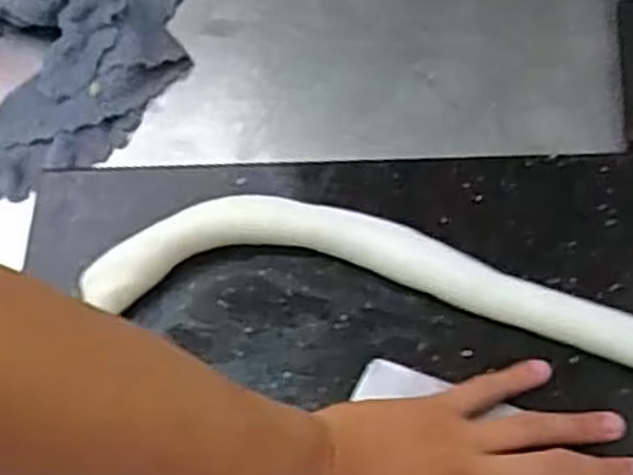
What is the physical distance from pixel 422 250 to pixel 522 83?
0.158 metres

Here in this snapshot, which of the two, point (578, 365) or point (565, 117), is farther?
point (565, 117)

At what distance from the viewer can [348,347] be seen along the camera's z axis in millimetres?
490

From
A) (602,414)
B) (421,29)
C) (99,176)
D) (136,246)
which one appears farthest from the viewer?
(421,29)

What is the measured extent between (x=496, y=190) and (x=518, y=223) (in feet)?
0.081

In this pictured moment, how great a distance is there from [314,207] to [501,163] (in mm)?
120

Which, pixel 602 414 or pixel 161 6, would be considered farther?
pixel 161 6

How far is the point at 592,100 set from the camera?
562 millimetres

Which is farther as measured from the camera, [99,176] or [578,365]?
[99,176]

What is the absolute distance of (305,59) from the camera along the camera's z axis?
613 mm

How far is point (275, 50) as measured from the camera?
2.020 feet

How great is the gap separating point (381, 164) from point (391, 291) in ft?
0.291

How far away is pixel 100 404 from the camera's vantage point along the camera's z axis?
0.911 ft

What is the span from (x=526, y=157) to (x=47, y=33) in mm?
332

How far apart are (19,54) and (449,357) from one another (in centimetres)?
36.5

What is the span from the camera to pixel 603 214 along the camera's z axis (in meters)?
0.510

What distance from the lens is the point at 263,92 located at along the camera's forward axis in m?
0.600

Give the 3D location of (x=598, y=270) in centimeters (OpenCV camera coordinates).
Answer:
(15.9, 1.8, 49.5)

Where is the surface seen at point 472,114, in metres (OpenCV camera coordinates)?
(0.100, -0.078, 0.570)

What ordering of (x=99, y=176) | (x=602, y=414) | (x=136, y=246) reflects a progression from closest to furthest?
(x=602, y=414) < (x=136, y=246) < (x=99, y=176)

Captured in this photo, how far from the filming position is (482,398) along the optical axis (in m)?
0.450

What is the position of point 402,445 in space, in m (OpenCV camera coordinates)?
(0.041, 0.100, 0.421)

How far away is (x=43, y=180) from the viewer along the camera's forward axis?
557 millimetres
